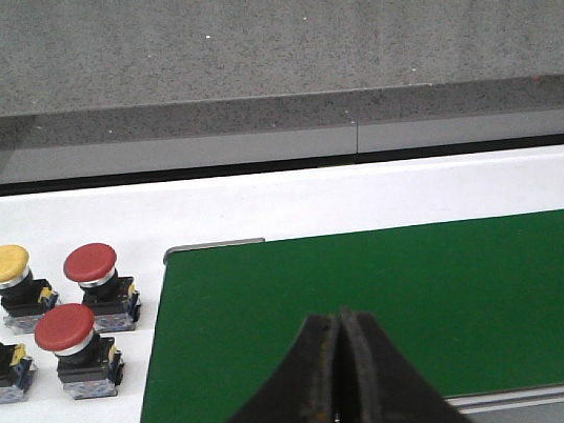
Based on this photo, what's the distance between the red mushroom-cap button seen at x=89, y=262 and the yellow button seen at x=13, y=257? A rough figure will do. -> 62 mm
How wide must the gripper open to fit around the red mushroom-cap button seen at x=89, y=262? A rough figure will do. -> 37 mm
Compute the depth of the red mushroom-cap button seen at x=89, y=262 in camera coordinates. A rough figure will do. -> 393 mm
